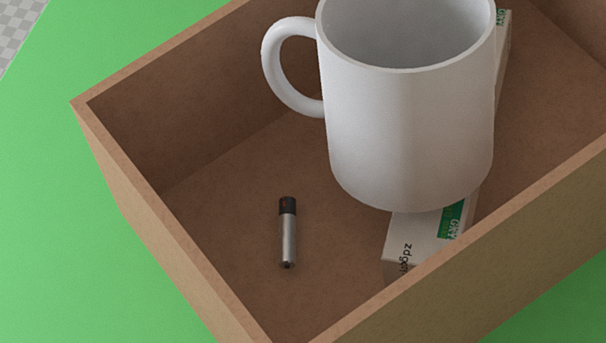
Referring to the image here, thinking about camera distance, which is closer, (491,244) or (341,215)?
(491,244)

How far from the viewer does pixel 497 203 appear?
74.9cm

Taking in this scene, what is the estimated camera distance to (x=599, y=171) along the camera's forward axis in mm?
642

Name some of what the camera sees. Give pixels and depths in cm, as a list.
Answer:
- battery (287, 232): 74.2 cm

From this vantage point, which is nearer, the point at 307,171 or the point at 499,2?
the point at 307,171

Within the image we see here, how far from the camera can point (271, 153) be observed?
2.575ft

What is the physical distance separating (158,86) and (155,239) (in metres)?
0.09

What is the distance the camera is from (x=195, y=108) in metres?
0.74

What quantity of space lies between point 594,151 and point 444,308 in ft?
0.35

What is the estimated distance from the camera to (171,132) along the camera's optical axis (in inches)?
29.16

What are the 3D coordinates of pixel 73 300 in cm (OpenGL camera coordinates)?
(-13.5, -7.6, -75.0)

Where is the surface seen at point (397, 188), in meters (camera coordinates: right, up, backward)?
(0.050, -0.009, -0.673)

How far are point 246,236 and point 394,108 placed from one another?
0.16 meters

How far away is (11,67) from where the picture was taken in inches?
33.39

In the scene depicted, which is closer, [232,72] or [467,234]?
[467,234]

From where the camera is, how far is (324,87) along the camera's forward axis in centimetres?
66.6

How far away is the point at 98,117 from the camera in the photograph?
0.69m

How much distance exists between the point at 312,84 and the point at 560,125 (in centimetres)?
15.5
